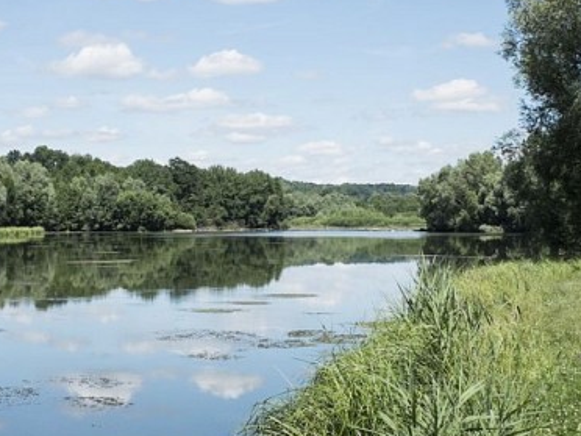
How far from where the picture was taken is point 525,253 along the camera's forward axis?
42.8 m

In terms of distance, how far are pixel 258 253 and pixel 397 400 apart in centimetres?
6292

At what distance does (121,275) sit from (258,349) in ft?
82.0

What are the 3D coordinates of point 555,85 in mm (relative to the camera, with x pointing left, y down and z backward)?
(-10454, -5239, -36298)

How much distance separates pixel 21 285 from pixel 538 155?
22.4 metres

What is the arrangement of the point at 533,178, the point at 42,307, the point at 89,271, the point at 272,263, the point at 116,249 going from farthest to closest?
the point at 116,249 > the point at 272,263 > the point at 89,271 > the point at 533,178 > the point at 42,307

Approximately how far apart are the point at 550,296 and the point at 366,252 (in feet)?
166

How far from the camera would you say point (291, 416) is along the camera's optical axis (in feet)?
33.6

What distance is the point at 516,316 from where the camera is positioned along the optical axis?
18287 millimetres

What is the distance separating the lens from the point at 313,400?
34.4 feet

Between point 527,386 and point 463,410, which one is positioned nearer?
point 463,410

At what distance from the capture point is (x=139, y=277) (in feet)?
150

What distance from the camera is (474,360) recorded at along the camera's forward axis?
37.0 feet

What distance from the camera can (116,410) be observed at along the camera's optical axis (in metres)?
16.2

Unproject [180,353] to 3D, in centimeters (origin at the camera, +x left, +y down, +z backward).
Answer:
(258, 319, -2187)

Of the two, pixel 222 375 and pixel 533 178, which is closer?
pixel 222 375

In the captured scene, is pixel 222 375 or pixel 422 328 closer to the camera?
pixel 422 328

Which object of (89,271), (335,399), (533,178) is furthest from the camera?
(89,271)

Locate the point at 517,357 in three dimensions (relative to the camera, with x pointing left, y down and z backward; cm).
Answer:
(-312, 191, -1273)

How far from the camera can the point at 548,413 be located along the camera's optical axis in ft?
34.2

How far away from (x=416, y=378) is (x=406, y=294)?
3237 millimetres

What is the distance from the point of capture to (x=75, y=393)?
1766 centimetres

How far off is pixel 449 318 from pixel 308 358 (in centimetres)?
813
